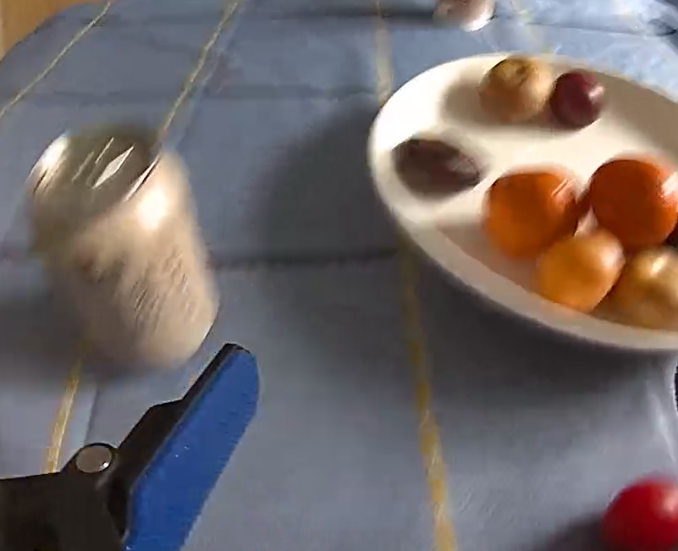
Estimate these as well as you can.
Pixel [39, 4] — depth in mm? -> around 1043 millimetres
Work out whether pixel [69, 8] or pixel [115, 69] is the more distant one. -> pixel [69, 8]
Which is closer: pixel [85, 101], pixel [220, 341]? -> pixel [220, 341]
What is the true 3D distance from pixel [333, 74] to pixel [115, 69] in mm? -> around 197 millimetres
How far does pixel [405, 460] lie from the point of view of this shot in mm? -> around 191 millimetres
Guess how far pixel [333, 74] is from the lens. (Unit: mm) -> around 388 millimetres
